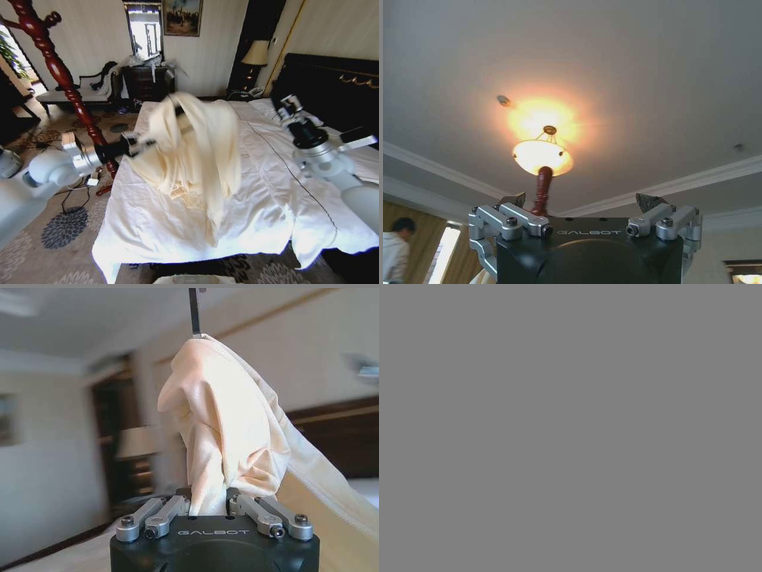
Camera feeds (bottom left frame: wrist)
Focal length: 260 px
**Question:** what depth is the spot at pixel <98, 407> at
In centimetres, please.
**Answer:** ~371.3 cm

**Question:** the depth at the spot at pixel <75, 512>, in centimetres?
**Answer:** ~338.2 cm

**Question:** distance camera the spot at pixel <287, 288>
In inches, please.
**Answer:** ~79.2 in

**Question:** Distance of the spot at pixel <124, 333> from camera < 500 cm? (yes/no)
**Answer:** Yes

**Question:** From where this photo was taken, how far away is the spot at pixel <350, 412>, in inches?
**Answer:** ~68.2 in

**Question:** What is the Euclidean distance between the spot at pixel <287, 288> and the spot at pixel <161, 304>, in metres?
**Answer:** ~1.254 m

